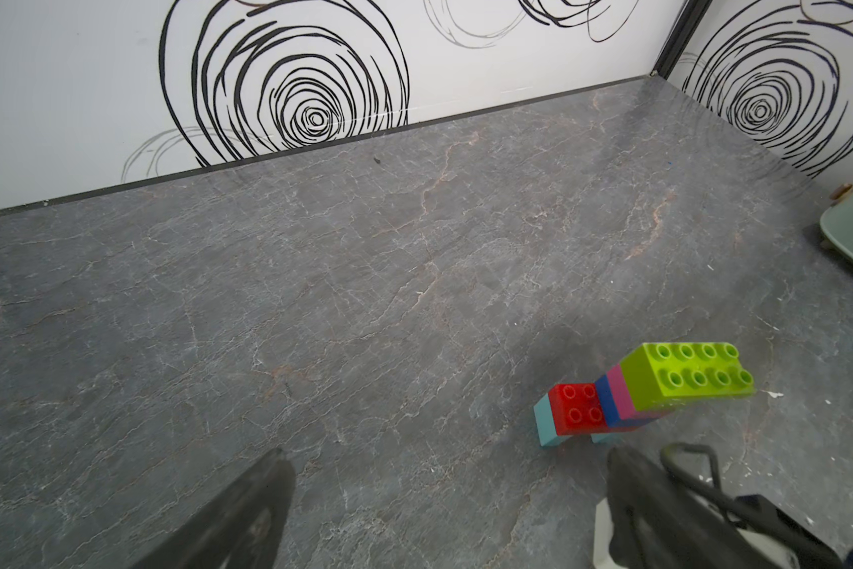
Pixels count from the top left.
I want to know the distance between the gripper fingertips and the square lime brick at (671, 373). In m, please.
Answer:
Approximately 0.169 meters
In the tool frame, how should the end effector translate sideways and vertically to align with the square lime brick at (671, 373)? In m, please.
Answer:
Right: 0.132 meters, down: 0.054 meters
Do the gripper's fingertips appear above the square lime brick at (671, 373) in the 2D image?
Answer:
No
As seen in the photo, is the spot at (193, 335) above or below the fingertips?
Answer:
Above
